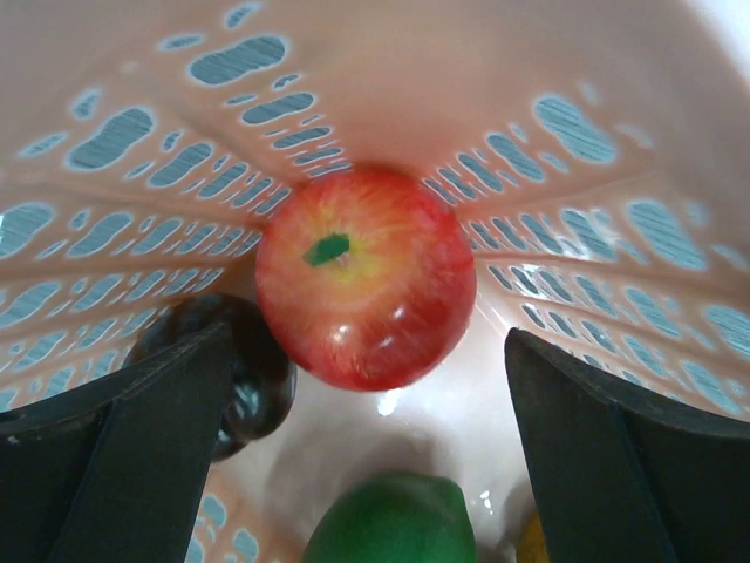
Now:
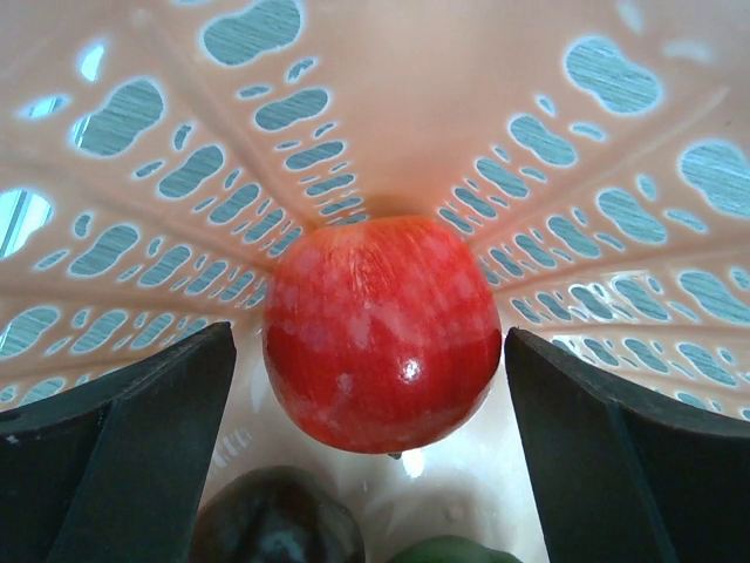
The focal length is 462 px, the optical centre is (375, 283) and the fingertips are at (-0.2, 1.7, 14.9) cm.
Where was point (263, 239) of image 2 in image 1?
[251, 202]
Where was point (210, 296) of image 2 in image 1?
[200, 252]
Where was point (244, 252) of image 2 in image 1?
[233, 215]
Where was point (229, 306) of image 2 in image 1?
[218, 257]
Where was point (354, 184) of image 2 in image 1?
[341, 154]
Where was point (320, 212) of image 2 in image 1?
[308, 175]
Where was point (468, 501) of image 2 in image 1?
[431, 438]
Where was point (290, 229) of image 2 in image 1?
[278, 190]
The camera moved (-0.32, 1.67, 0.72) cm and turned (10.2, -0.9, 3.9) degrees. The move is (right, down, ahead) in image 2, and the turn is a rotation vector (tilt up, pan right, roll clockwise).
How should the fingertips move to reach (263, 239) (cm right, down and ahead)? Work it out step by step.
Same point in image 1: (251, 202)
Lens distortion: small
Corrected for the turn = (251, 202) rotated by (-10.2, 0.9, -3.9) degrees = (258, 293)
Disparity in y = 293 − 239 = 54 px
Pixels from centre = 293 − 283 = 10 px
Depth = (focal length × move down − pixels from centre × move ahead) / disparity = (462 × 1.67 − 10 × 0.72) / 54 = (771.54 − 7.2) / 54 = 764.34 / 54 = 14.2 cm
Right of the camera = (x − centre x) × depth / focal length = (263 − 375) × 14.2 / 462 = -3.4 cm
Down from the camera = (y − centre y) × depth / focal length = (239 − 283) × 14.2 / 462 = -1.4 cm
From the fingertips = (right, down, depth) − fingertips = (-3.4, -1.4, 14.2) − (-0.2, 1.7, 14.9) = (-3.2, -3.1, -0.7) cm
Between the fingers? no
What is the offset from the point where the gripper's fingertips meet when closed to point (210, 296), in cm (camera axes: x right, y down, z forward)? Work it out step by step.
Same point in image 1: (200, 252)
Lens distortion: small
Corrected for the turn = (200, 252) rotated by (-10.2, 0.9, -3.9) degrees = (208, 346)
Disparity in y = 346 − 296 = 50 px
Pixels from centre = 346 − 283 = 63 px
Depth = (focal length × move down − pixels from centre × move ahead) / disparity = (462 × 1.67 − 63 × 0.72) / 50 = (771.54 − 45.36) / 50 = 726.18 / 50 = 14.5 cm
Right of the camera = (x − centre x) × depth / focal length = (210 − 375) × 14.5 / 462 = -5.2 cm
Down from the camera = (y − centre y) × depth / focal length = (296 − 283) × 14.5 / 462 = 0.4 cm
From the fingertips = (right, down, depth) − fingertips = (-5.2, 0.4, 14.5) − (-0.2, 1.7, 14.9) = (-5.0, -1.3, -0.4) cm
Between the fingers? maybe
